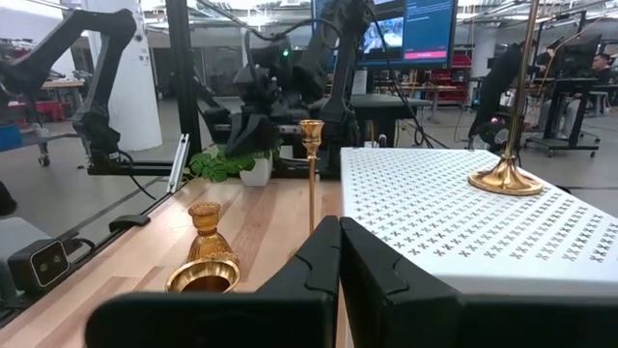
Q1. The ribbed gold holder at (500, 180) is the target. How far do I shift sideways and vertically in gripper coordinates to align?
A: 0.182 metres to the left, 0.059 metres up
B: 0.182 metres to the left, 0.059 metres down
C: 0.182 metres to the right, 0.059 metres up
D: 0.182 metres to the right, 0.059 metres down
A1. D

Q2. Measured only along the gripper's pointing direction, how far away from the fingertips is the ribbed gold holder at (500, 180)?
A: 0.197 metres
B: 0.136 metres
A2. A

